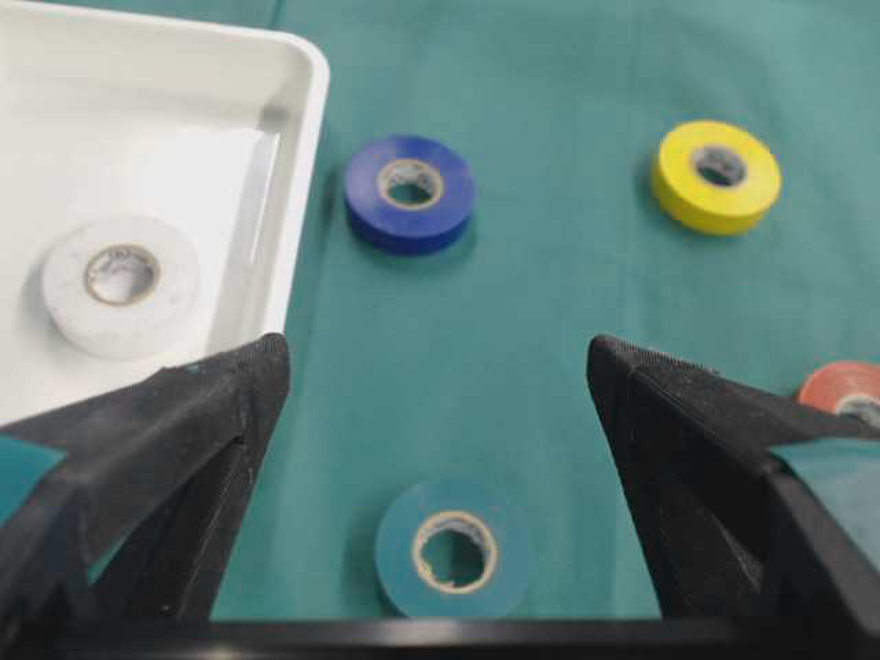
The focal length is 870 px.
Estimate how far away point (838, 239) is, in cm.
53.1
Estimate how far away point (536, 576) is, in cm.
40.5
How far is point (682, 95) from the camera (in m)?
0.58
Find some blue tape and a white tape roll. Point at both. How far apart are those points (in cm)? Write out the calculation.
Blue tape: pixel (399, 227), depth ≈ 47.6 cm
White tape roll: pixel (120, 281), depth ≈ 45.4 cm
Gap across the image ≈ 14.8 cm
Depth gap = 47.6 − 45.4 = 2.2 cm
Distance = √(gap across the image² + depth gap²) = √(14.8² + 2.2²) = 15.0 cm
